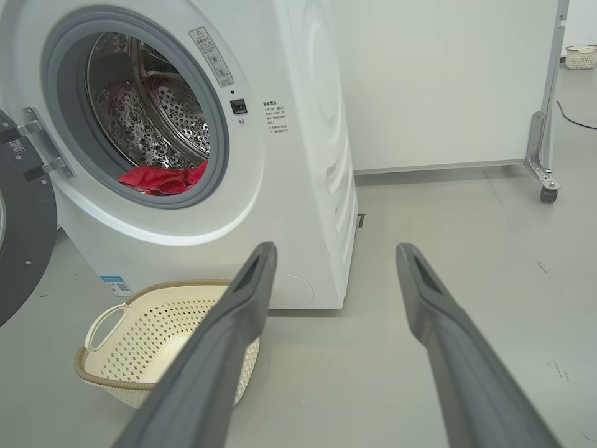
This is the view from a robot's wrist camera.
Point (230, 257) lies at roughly 26 inches from the camera.
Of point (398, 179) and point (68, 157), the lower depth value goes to point (68, 157).
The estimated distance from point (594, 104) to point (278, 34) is 80 inches.
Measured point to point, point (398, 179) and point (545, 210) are 21 inches apart.
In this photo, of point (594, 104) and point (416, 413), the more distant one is point (594, 104).
